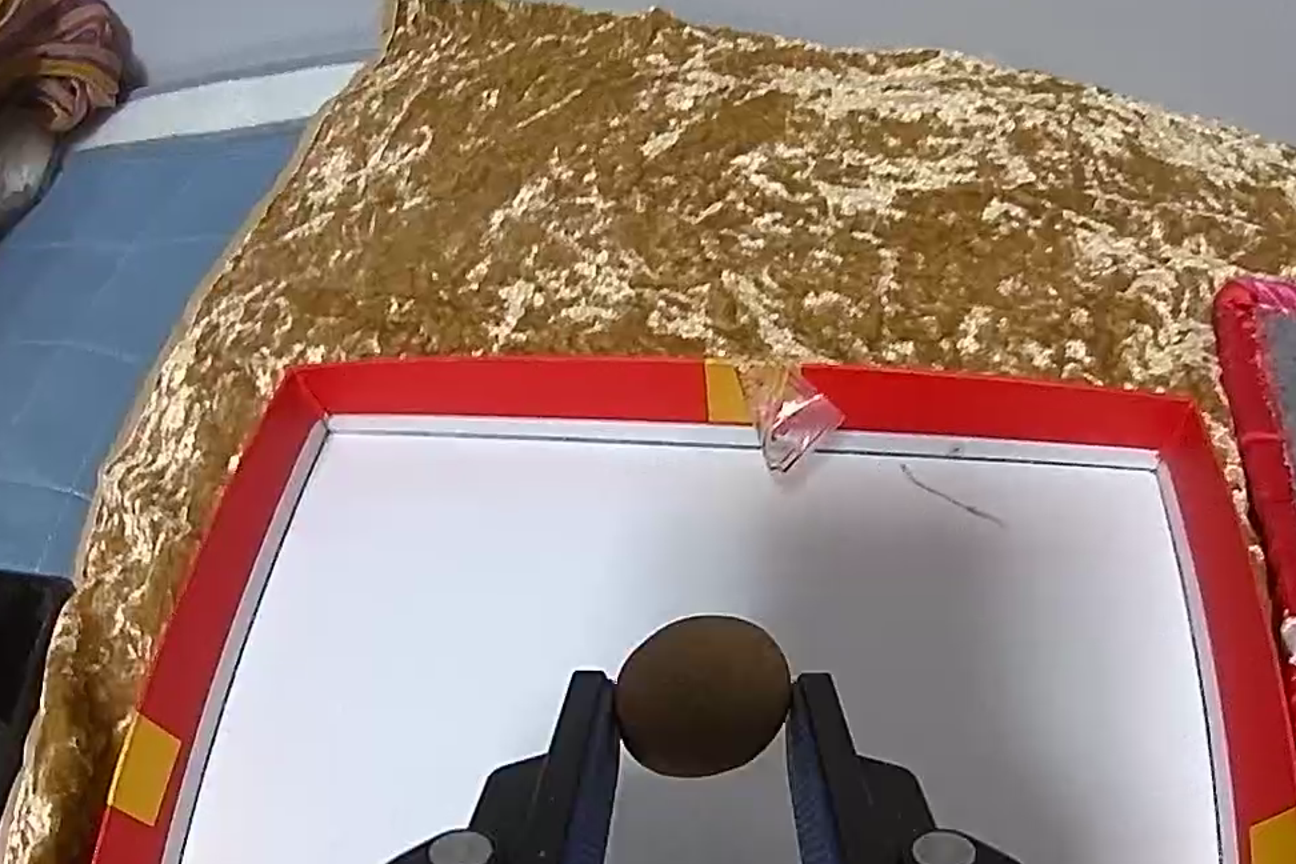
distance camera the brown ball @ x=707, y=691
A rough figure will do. around 12 centimeters
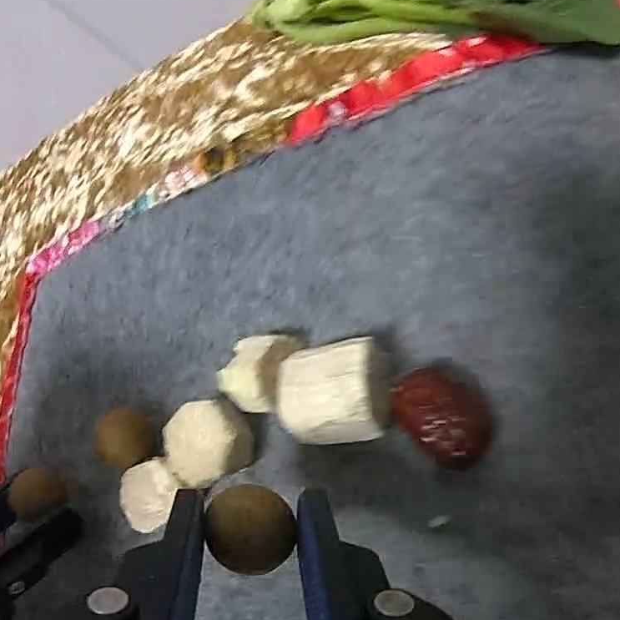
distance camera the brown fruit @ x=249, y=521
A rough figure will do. around 11 centimeters
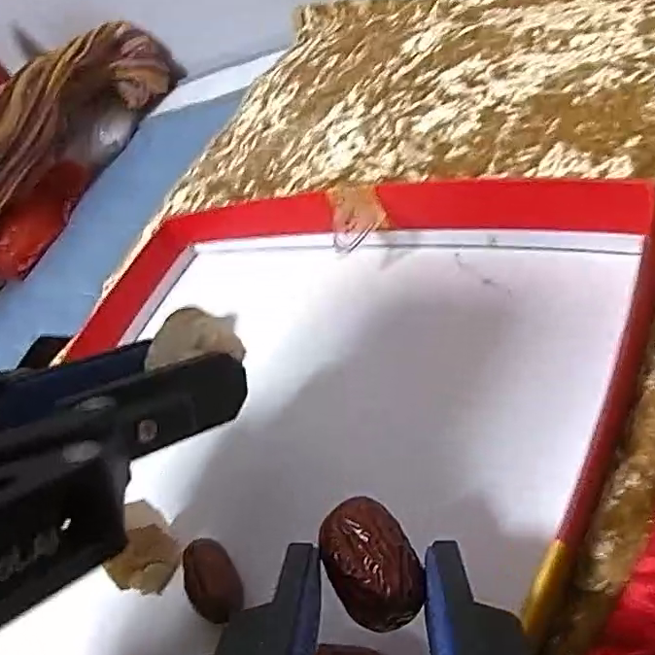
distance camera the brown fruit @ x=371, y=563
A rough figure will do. around 11 centimeters
